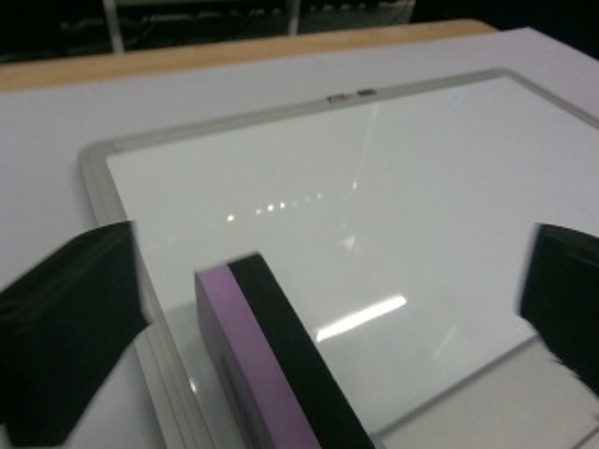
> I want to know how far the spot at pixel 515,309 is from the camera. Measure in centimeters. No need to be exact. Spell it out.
twenty-three centimetres
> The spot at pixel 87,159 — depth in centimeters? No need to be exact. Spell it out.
twenty-seven centimetres
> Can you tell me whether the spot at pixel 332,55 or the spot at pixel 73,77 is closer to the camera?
the spot at pixel 73,77
